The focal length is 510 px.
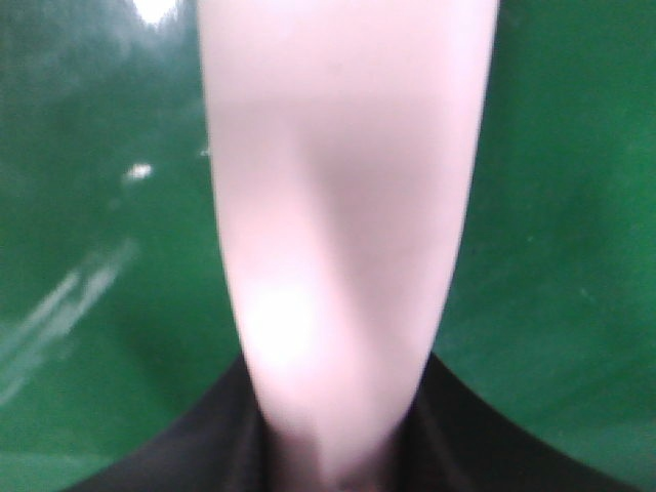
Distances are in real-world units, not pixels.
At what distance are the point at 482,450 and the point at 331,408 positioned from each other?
27 millimetres

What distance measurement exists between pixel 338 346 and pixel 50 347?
0.375 feet

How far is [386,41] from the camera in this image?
0.220 ft

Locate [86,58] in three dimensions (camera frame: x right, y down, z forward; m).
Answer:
(-0.059, -0.041, 0.123)

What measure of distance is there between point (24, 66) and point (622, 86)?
151 mm

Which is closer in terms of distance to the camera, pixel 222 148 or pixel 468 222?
pixel 222 148

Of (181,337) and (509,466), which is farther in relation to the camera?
(181,337)

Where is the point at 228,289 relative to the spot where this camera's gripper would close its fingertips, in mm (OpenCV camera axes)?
(-30, -12, 30)

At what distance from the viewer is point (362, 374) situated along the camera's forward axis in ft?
0.28

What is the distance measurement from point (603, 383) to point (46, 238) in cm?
18.1

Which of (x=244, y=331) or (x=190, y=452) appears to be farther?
(x=244, y=331)

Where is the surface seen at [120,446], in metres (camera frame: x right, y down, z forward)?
(-0.070, 0.073, 0.171)

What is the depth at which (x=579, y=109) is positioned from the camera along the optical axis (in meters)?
0.14

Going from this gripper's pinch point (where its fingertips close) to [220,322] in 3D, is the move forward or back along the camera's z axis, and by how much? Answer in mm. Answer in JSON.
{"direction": "forward", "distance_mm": 34}

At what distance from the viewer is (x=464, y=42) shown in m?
0.07

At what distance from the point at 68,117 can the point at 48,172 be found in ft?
0.05

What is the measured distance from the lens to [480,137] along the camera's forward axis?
137 mm

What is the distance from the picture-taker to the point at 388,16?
0.07 metres

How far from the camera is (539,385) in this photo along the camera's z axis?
0.17m

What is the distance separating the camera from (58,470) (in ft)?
0.57

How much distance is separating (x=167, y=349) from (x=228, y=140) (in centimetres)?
10.1

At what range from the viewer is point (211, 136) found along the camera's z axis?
0.267ft

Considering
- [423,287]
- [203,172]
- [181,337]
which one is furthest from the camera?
[181,337]

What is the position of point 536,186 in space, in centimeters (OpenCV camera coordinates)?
(5.8, -1.2, 14.4)

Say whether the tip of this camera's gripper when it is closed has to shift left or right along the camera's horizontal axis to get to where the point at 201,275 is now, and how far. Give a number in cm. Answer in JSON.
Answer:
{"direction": "left", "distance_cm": 3.8}

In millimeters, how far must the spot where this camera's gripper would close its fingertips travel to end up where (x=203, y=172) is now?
59

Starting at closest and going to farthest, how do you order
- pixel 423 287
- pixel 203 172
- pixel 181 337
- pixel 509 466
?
pixel 509 466 → pixel 423 287 → pixel 203 172 → pixel 181 337
